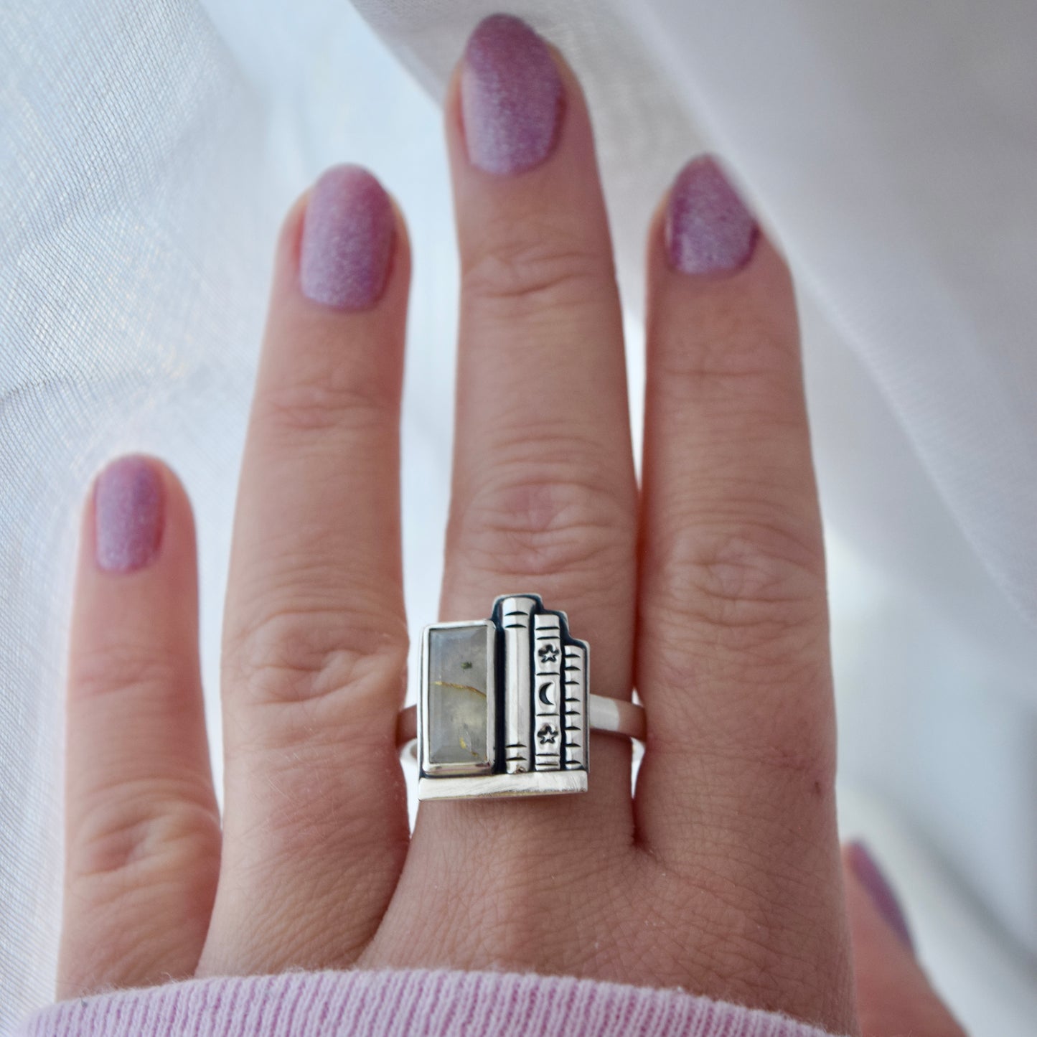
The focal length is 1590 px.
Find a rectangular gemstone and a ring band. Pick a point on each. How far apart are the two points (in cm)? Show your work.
Rectangular gemstone: at (458, 698), depth ≈ 13.3 cm
Ring band: at (596, 715), depth ≈ 13.9 cm
Difference across the image ≈ 1.2 cm
Depth difference = 13.9 − 13.3 = 0.6 cm
Total distance = √(difference across the image² + depth difference²) = √(1.2² + 0.6²) = 1.3 cm
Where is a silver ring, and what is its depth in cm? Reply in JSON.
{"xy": [507, 706], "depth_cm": 13.3}
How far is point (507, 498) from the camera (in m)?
0.148
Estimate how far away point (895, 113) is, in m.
0.128
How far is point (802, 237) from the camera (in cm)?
14.1
